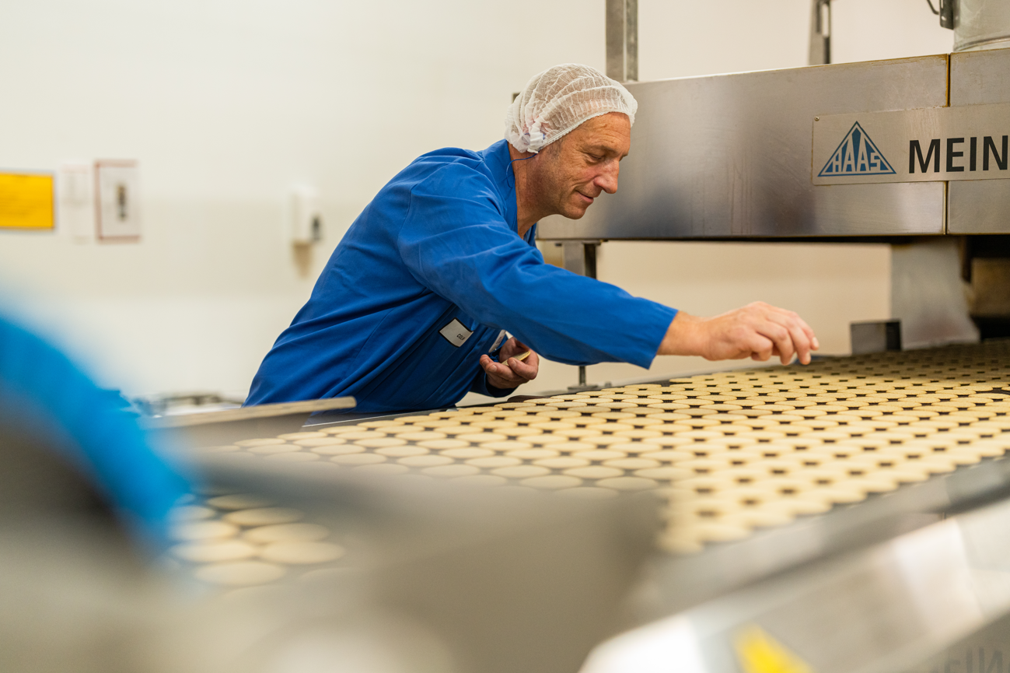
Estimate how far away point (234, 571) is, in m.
0.556
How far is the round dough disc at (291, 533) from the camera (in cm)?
63.2
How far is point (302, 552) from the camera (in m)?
0.590
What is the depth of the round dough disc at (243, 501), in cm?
71.8
